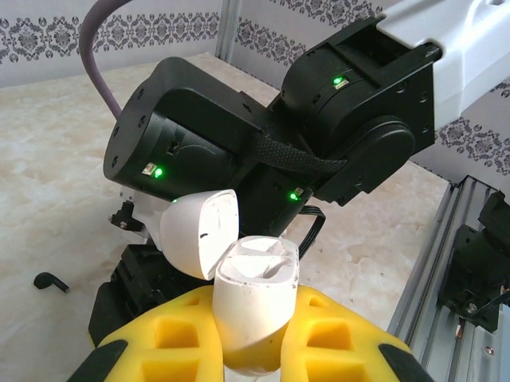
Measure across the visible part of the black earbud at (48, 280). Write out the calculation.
True size ≈ 2.8 cm
Endpoints: (34, 279), (64, 283)
Apparent size = √((64 - 34)² + (283 - 279)²) = 30 px
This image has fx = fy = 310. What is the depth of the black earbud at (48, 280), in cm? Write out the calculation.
Depth = focal length × true size / apparent size = 310 × 2.8 / 30 = 28.9 cm
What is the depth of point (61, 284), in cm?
30.6
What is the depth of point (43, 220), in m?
0.364
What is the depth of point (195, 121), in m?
0.147
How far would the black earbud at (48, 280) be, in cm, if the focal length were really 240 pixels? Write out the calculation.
Depth = focal length × true size / apparent size = 240 × 2.8 / 30 = 22.4 cm
